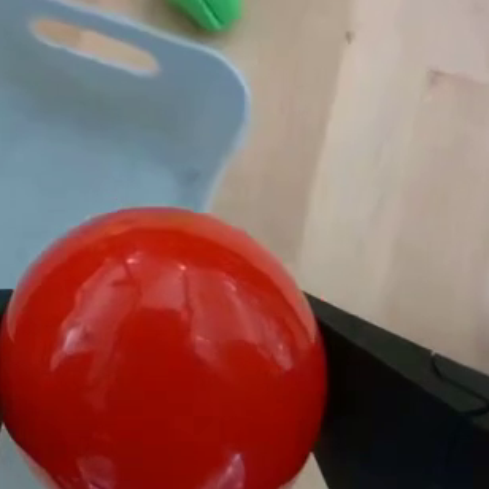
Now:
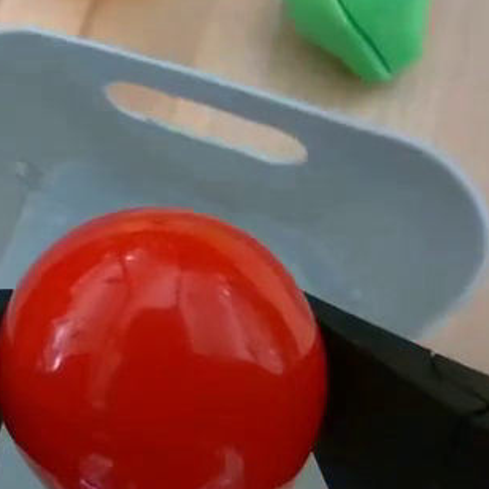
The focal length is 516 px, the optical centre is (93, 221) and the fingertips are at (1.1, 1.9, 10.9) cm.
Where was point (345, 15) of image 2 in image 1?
out of view
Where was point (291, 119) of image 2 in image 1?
[149, 40]
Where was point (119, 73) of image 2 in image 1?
[44, 11]
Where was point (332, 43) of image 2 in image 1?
[185, 4]
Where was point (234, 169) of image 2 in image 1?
[115, 83]
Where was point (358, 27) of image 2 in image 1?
out of view
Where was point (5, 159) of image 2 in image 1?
out of view
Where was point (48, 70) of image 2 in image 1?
out of view
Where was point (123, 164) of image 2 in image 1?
[40, 85]
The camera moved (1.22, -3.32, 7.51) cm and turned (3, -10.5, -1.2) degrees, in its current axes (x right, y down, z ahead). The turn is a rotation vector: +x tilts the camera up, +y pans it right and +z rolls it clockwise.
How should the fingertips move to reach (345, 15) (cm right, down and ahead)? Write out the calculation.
Match in image 1: out of view, so can't triangulate
Depth ≈ 16.6 cm
Right of the camera = (x − centre x) × depth / focal length = (345 − 93) × 16.6 / 516 = 8.1 cm
Down from the camera = (y − centre y) × depth / focal length = (15 − 221) × 16.6 / 516 = -6.6 cm
Offset = (right, down, depth) − fingertips = (8.1, -6.6, 16.6) − (1.1, 1.9, 10.9) = (7.0, -8.5, 5.7) cm
Between the fingers? no
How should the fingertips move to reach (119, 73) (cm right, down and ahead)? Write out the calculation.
Match in image 1: (44, 11)
Lens distortion: small
Corrected for the turn = (44, 11) rotated by (-3, 10.5, 1.2) degrees = (143, 42)
Parallax in y = 42 − 73 = -31 px
Pixels from centre = 42 − 221 = -179 px
Depth = (focal length × move down − pixels from centre × move ahead) / parallax = (516 × (-3.32) − (-179) × 7.51) / (-31) = (-1713.12 − (-1344.29)) / (-31) = -368.83 / (-31) = 11.9 cm
Right of the camera = (x − centre x) × depth / focal length = (119 − 93) × 11.9 / 516 = 0.6 cm
Down from the camera = (y − centre y) × depth / focal length = (73 − 221) × 11.9 / 516 = -3.4 cm
Offset = (right, down, depth) − fingertips = (0.6, -3.4, 11.9) − (1.1, 1.9, 10.9) = (-0.5, -5.3, 1.0) cm
Between the fingers? no
